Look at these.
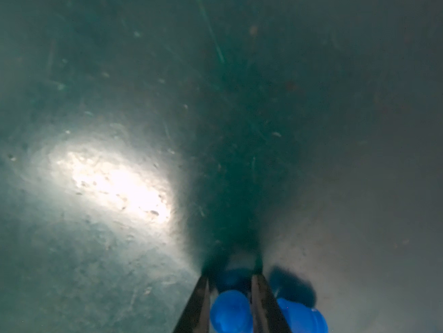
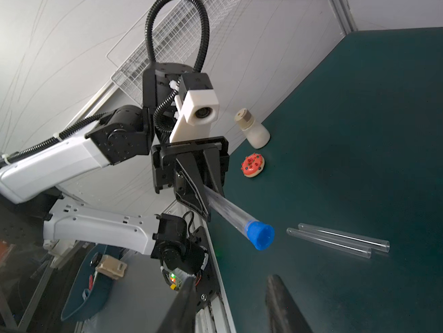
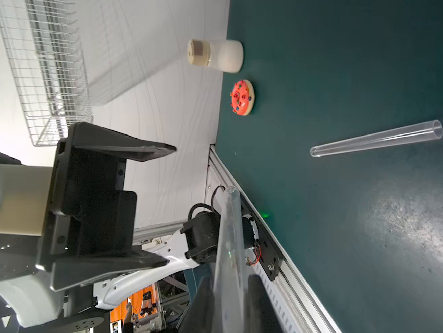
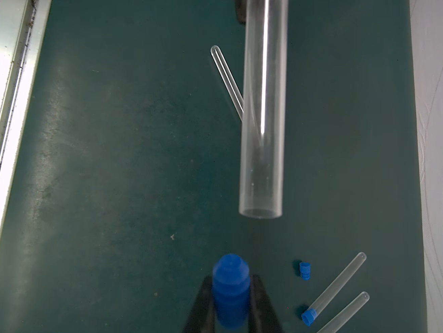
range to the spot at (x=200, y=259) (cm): 29.6
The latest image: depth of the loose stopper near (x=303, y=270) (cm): 35.5
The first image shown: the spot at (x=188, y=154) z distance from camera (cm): 7.7
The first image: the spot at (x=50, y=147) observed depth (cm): 7.8
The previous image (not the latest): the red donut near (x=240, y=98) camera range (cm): 45.2
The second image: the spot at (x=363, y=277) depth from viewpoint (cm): 32.9
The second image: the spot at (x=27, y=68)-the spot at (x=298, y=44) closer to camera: spot at (x=27, y=68)
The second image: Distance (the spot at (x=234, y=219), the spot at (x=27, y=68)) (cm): 68.6
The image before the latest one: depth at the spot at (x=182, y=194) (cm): 77.8
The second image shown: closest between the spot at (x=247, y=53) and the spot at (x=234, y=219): spot at (x=234, y=219)
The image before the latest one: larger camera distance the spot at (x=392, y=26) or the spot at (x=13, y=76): spot at (x=13, y=76)
